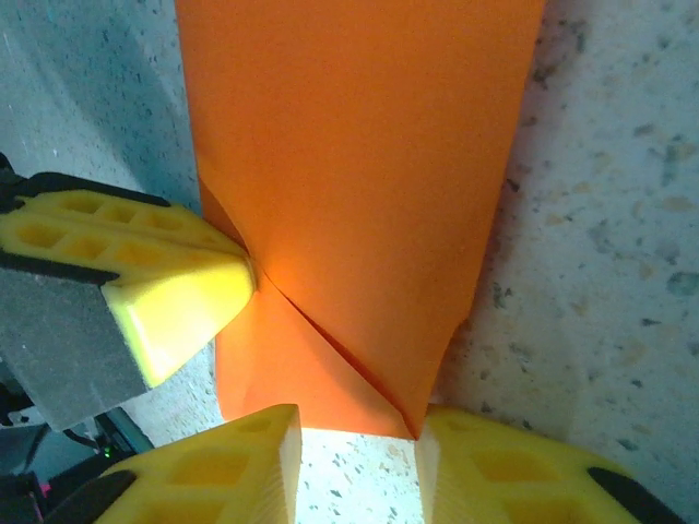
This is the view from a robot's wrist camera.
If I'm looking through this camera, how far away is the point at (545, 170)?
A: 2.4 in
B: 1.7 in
A
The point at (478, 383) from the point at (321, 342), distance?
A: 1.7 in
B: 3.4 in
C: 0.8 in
A
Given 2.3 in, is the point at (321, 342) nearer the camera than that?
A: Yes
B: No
B
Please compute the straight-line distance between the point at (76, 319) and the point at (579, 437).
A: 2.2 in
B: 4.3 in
B
